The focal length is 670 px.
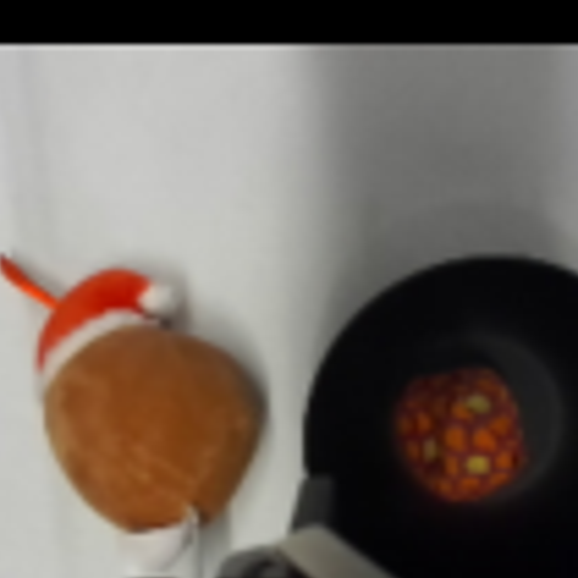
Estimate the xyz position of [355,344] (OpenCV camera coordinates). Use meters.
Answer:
(0.031, 0.026, 0.311)

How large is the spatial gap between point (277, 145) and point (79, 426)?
0.17m

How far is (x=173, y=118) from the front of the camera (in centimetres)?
37.4

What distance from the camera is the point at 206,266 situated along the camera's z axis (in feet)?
1.22

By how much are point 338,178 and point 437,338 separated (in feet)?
0.32

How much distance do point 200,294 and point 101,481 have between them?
113 mm

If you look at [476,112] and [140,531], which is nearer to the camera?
[140,531]

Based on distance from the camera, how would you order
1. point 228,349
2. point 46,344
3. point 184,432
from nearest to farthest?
point 184,432
point 46,344
point 228,349

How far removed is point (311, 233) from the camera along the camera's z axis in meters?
0.36

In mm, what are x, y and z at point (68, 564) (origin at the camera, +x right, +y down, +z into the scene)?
(-126, 158, 382)

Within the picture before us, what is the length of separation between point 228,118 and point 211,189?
1.46 inches

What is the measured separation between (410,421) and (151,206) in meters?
0.18

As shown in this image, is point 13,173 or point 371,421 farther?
point 13,173

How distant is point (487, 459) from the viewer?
0.34 meters

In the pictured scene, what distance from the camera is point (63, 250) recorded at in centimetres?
38.2

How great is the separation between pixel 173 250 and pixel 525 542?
0.24 m

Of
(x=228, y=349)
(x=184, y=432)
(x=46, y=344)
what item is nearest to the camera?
(x=184, y=432)

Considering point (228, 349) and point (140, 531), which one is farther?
point (228, 349)

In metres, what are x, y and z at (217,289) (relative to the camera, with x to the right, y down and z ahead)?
(-0.037, 0.001, 0.370)

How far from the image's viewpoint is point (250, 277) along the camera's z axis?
0.37m

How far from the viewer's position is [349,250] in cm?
36.1

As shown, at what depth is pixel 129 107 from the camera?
1.237 feet

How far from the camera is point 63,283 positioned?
1.253ft
